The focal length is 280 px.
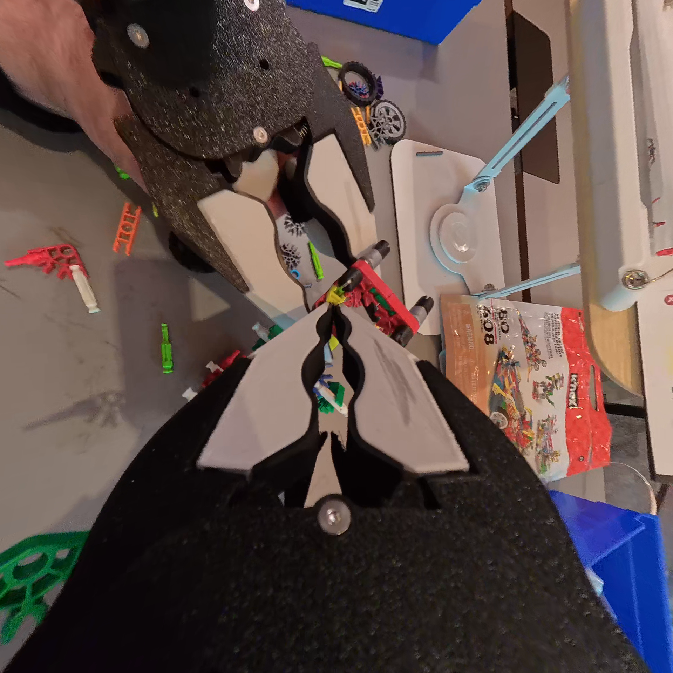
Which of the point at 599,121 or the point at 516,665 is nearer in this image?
the point at 516,665

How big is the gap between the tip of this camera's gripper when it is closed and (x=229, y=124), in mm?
90

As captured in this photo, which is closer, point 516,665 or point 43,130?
point 516,665

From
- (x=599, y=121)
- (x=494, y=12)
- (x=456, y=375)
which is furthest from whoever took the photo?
(x=494, y=12)

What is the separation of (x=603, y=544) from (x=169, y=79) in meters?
0.466

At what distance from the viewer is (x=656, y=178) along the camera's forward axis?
16.4 cm

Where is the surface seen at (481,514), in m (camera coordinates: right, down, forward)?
(0.029, 0.035, 0.056)

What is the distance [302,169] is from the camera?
0.132 m

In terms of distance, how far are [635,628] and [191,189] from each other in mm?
607

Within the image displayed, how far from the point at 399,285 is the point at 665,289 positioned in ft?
0.637

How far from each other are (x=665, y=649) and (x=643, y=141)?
1.679ft

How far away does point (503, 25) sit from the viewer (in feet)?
1.373

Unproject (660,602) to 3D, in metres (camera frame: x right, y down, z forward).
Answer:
(0.357, 0.294, 0.311)

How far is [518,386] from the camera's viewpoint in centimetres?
37.3

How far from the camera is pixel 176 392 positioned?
218 millimetres

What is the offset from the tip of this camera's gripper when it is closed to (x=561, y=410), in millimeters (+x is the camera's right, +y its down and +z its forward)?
(328, 122, 259)

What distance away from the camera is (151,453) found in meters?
0.066

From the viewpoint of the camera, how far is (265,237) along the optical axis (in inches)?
5.04

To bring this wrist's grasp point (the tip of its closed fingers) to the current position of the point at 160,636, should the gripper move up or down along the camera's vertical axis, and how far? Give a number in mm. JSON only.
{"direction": "down", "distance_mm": 56}

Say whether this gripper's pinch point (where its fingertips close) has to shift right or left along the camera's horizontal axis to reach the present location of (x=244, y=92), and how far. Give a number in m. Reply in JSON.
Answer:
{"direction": "left", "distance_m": 0.036}

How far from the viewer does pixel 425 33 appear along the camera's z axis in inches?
13.27

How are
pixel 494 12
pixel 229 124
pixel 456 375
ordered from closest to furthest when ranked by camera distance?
pixel 229 124, pixel 456 375, pixel 494 12

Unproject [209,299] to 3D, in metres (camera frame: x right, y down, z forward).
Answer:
(-0.105, -0.030, 0.232)

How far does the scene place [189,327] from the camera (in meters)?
0.225

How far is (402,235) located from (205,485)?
0.310 meters

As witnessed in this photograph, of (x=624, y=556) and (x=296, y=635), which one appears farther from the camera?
(x=624, y=556)

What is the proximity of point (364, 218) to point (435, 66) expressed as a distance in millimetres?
363
